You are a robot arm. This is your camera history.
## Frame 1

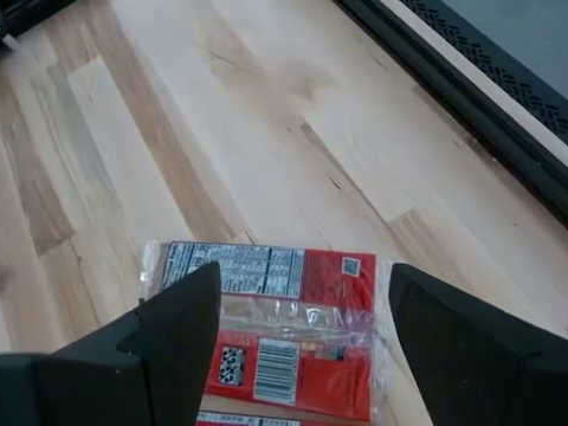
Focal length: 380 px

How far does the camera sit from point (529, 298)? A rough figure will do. I'd say 26 cm.
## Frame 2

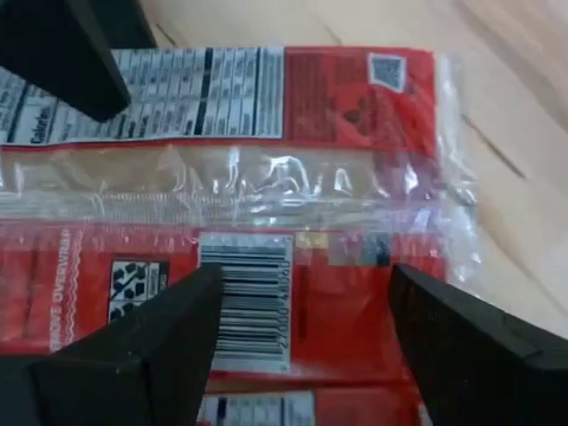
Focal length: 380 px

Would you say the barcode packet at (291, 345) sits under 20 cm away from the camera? Yes.
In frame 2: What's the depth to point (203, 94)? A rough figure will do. Around 12 cm.
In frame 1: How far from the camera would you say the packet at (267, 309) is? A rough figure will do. Maybe 27 cm.
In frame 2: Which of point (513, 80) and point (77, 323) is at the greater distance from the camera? My answer is point (513, 80).
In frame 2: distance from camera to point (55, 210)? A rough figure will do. Estimated at 11 cm.
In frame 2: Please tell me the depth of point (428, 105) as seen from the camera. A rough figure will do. 13 cm, roughly.
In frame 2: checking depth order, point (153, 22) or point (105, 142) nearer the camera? Pretty sure it's point (105, 142).
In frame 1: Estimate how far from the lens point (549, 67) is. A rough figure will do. That's 126 cm.
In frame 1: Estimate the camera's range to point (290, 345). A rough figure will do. The depth is 26 cm.
